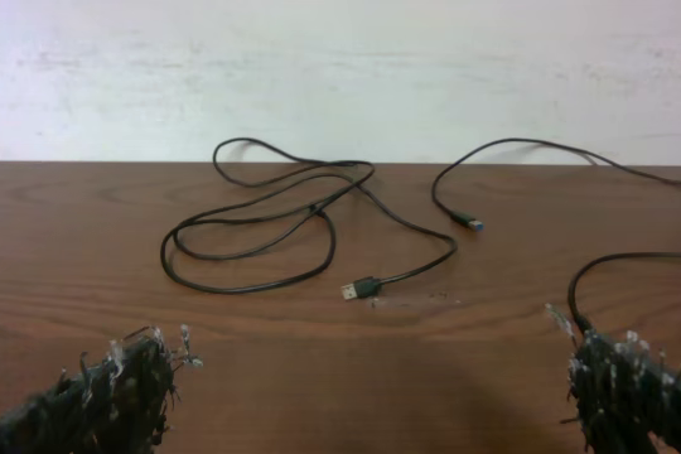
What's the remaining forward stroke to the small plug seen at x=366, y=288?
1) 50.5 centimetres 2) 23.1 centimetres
2
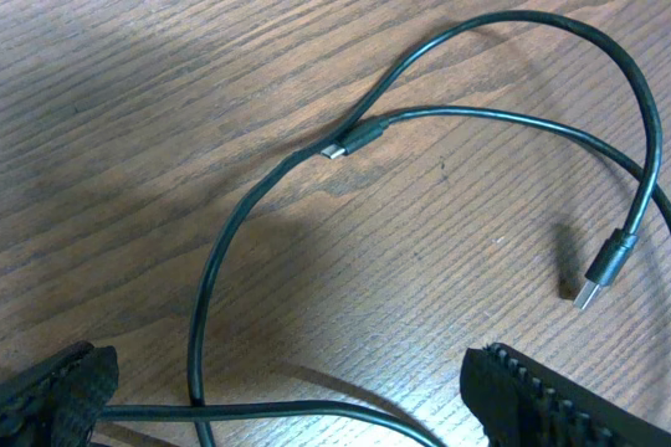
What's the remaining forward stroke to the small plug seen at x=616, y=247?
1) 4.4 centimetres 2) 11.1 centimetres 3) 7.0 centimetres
3
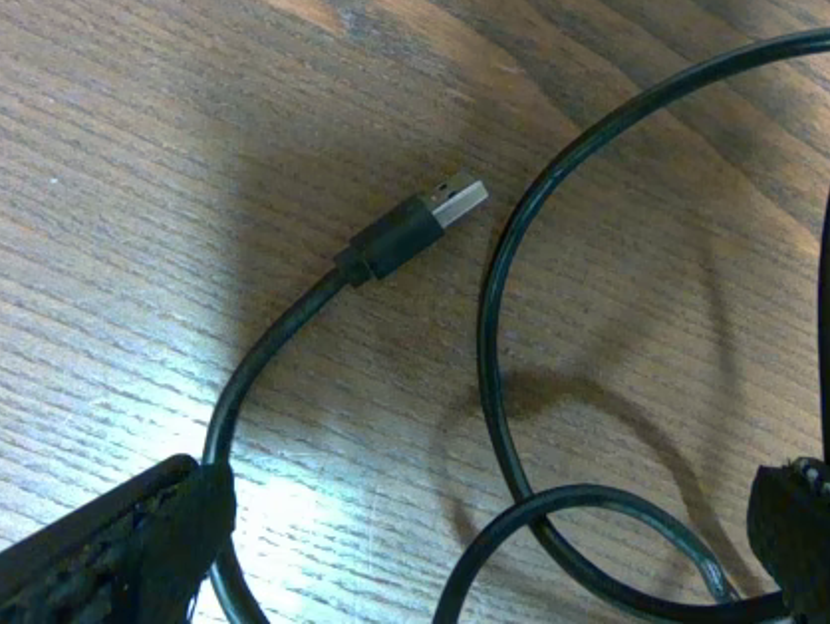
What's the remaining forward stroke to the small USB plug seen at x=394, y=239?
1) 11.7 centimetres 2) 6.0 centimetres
2
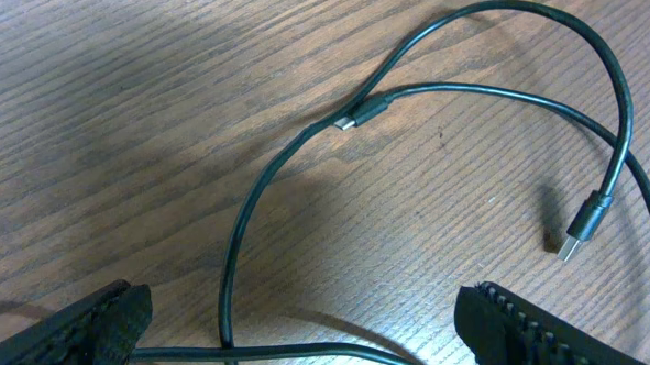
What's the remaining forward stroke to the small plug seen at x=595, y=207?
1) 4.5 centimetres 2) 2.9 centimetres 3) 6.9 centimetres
3
